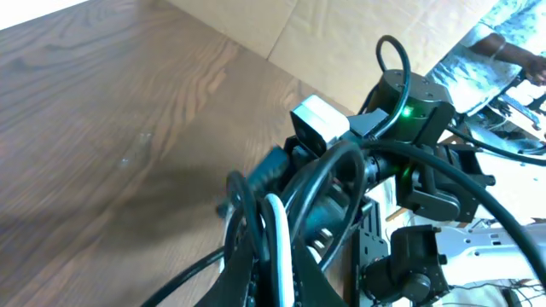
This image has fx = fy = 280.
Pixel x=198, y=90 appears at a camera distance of 62 cm.
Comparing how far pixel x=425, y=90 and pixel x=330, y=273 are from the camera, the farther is pixel x=330, y=273.
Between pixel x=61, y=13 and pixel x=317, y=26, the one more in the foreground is pixel x=61, y=13.
